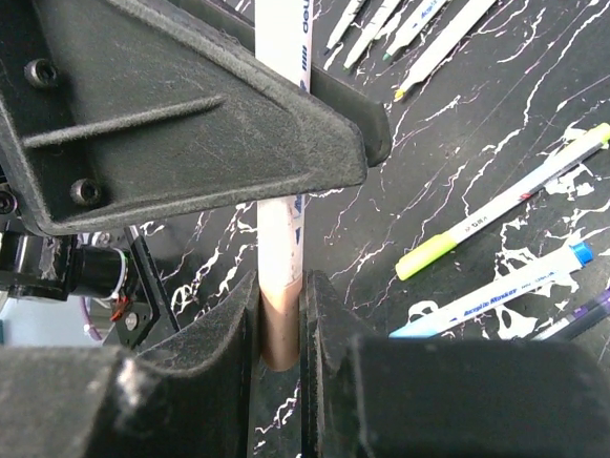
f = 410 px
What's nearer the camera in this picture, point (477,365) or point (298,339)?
point (477,365)
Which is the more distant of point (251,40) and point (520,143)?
point (520,143)
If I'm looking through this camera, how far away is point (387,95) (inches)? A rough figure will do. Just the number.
13
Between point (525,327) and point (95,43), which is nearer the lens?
point (95,43)
